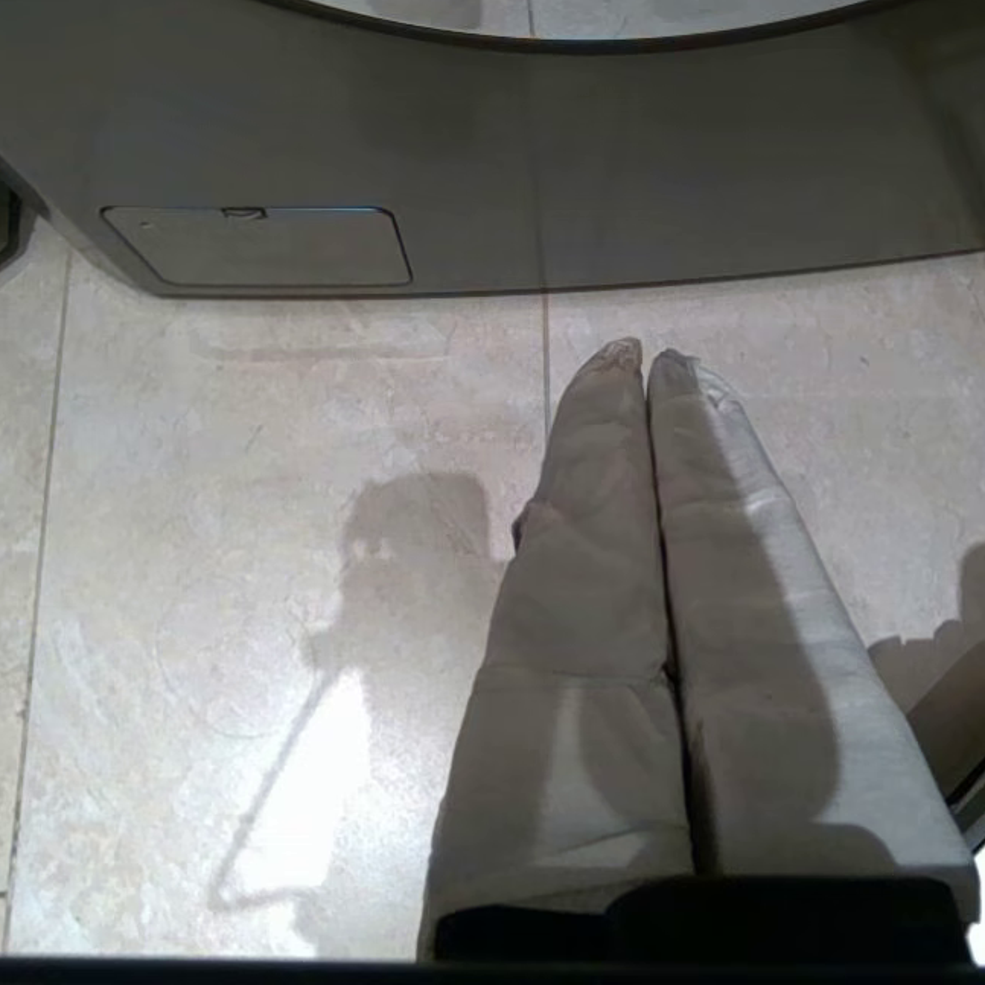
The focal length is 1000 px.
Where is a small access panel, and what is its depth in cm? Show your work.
Position in the image: (258, 247)
Opposite edges: (131, 250), (405, 251)
Size in the image = √((405 − 131)² + (251 − 250)²) = 274 px
Actual size ≈ 16.4 cm
Distance = focal length × actual size ÷ size in the image = 1000 × 16.4 ÷ 274 = 59.9 cm
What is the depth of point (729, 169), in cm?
54.0
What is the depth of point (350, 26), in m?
0.394
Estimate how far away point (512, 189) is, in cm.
53.9
